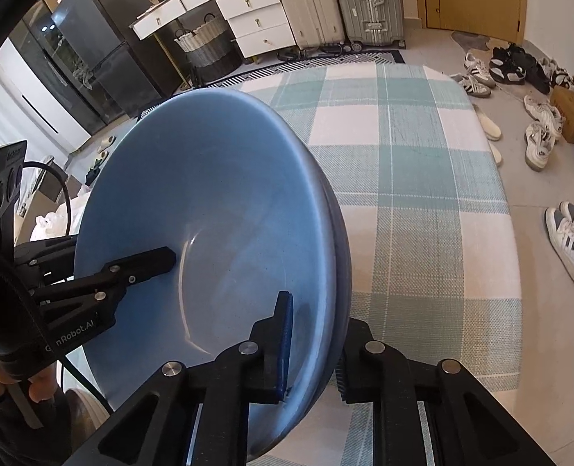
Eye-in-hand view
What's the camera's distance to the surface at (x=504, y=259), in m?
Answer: around 0.132 m
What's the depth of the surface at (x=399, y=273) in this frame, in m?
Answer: around 0.158 m
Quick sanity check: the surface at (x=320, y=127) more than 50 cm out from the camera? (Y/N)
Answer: N
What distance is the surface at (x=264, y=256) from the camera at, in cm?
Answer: around 14.1 cm
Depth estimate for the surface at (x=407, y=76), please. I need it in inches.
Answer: around 9.8 in
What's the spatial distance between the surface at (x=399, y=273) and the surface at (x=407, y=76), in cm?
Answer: around 25.9 cm
